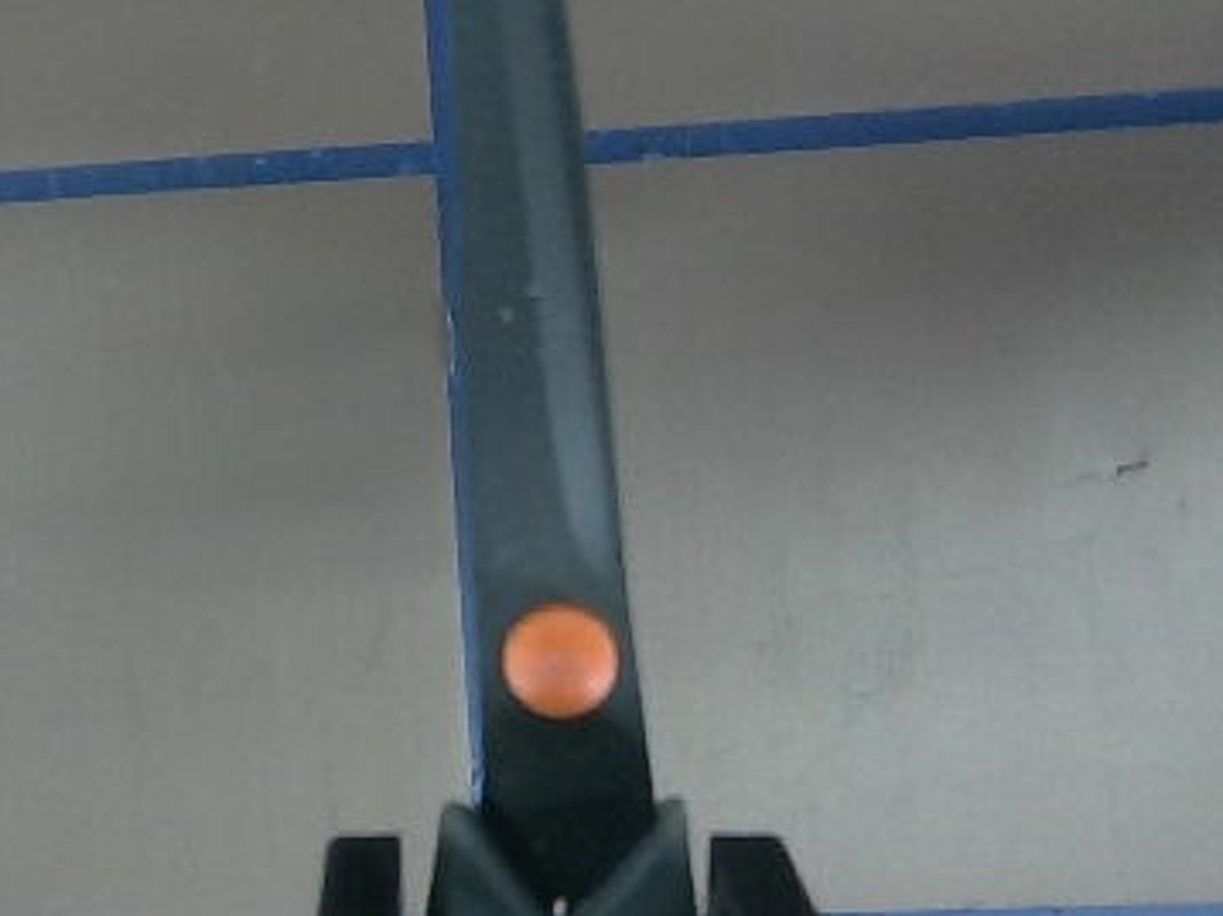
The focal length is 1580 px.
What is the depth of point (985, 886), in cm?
47.6
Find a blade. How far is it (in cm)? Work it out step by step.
Position in the image: (568, 808)
Edge pixels: (453, 302), (596, 288)
Size in pixels = sqrt((596 - 453)^2 + (302 - 288)^2) = 144 px
Real size ≈ 1.3 cm
Distance from the camera = focal length * real size / size in pixels = 1580 * 1.3 / 144 = 14.3 cm
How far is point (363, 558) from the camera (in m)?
0.487
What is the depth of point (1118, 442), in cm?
46.4
